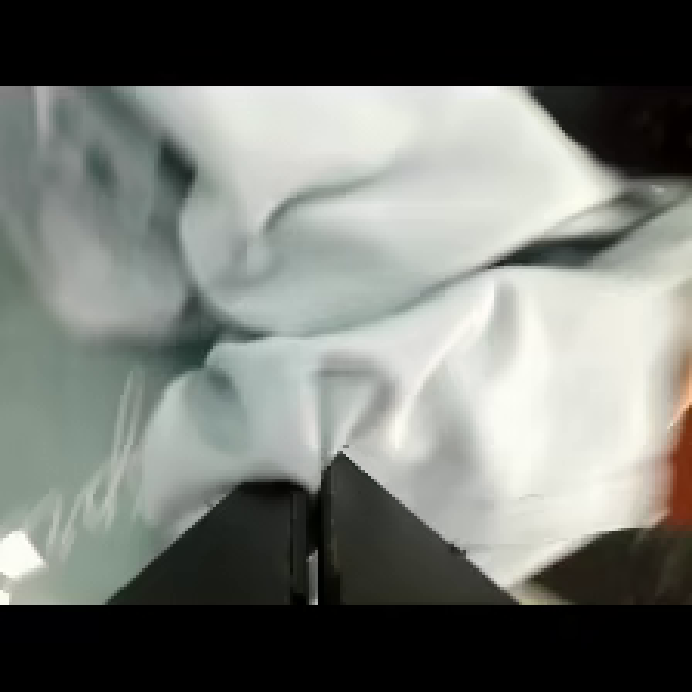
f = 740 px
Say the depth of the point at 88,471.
Along the camera's viewing axis, the point at 88,471 is 23.0 cm out.

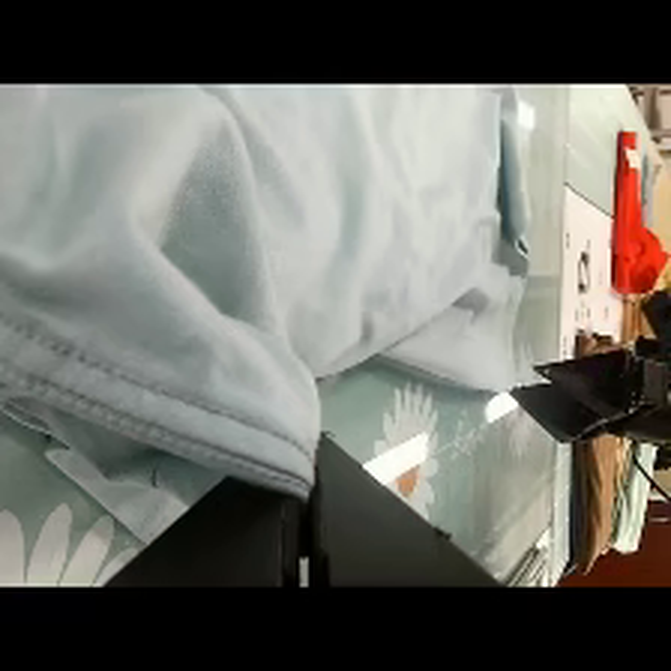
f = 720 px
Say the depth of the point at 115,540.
Along the camera's viewing axis, the point at 115,540 is 26.2 cm out.

